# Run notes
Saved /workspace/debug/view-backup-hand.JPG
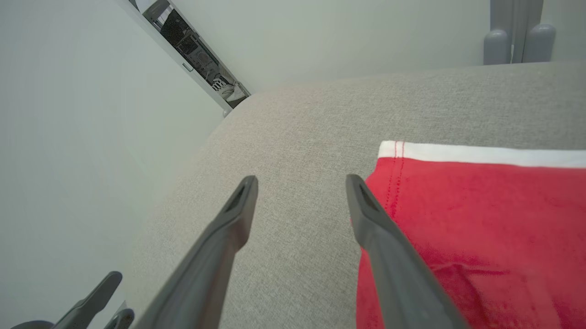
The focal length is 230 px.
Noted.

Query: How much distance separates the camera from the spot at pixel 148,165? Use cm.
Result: 79.6
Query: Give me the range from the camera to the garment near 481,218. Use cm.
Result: 10.7
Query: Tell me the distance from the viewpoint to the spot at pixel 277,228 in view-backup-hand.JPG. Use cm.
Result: 24.2
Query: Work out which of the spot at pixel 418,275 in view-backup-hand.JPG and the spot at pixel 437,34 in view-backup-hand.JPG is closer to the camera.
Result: spot at pixel 418,275 in view-backup-hand.JPG
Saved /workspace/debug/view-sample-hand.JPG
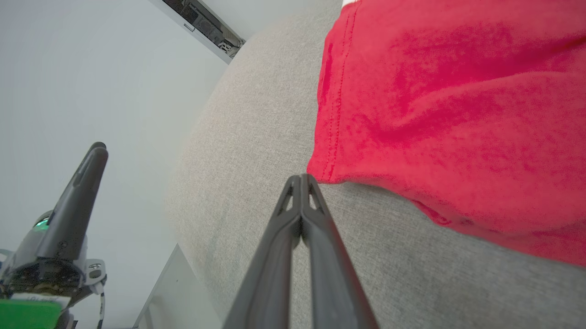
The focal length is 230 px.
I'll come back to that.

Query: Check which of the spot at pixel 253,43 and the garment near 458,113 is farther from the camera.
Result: spot at pixel 253,43
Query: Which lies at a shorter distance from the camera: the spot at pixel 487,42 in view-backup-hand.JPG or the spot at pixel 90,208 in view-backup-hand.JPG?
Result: spot at pixel 487,42 in view-backup-hand.JPG
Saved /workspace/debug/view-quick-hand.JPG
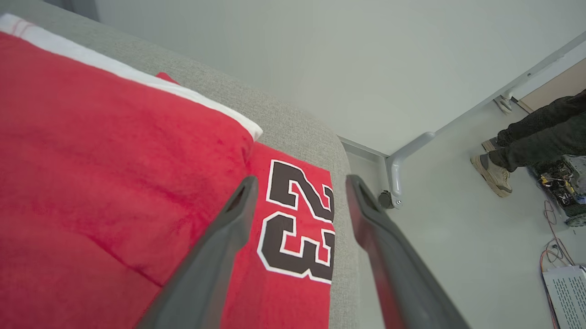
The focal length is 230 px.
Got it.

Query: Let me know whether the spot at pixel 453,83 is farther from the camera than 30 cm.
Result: Yes
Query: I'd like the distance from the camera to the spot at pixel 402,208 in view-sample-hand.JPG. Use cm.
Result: 13.9
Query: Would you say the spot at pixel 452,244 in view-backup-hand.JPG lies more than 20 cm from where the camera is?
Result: No
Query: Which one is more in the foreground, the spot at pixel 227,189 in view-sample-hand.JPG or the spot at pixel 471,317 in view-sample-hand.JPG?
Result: spot at pixel 471,317 in view-sample-hand.JPG
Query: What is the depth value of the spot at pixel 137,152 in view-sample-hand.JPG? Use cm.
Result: 80.8
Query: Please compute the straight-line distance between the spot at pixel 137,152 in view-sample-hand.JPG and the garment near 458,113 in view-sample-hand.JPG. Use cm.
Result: 95.3
